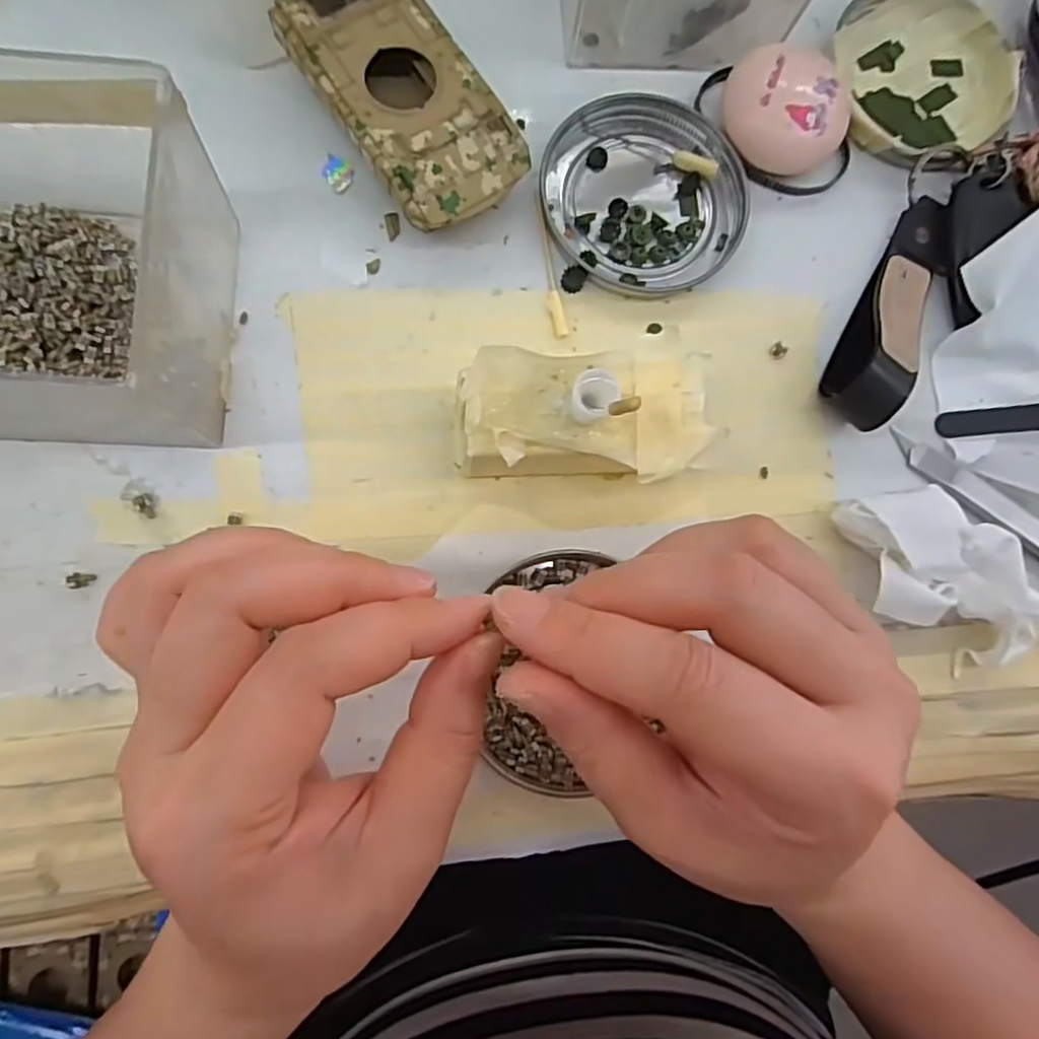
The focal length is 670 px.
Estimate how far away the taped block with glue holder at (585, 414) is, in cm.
22.4
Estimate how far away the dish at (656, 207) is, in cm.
25.9
